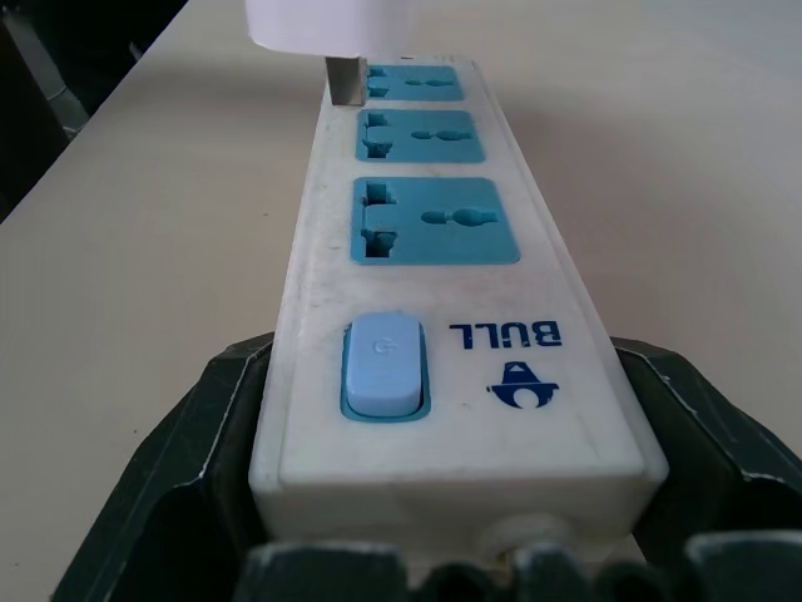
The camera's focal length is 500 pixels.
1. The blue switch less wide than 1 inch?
yes
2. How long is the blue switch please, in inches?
around 0.6 inches
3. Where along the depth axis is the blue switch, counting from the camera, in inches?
around 2.7 inches
